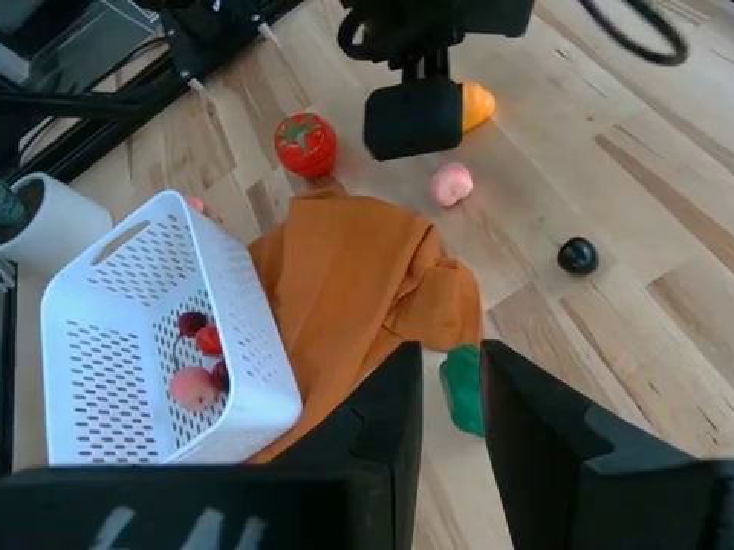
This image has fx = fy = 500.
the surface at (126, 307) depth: 45.2 centimetres
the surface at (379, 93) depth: 30.5 centimetres
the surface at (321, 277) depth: 38.5 centimetres
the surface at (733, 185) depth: 28.8 centimetres
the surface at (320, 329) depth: 37.4 centimetres
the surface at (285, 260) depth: 39.9 centimetres
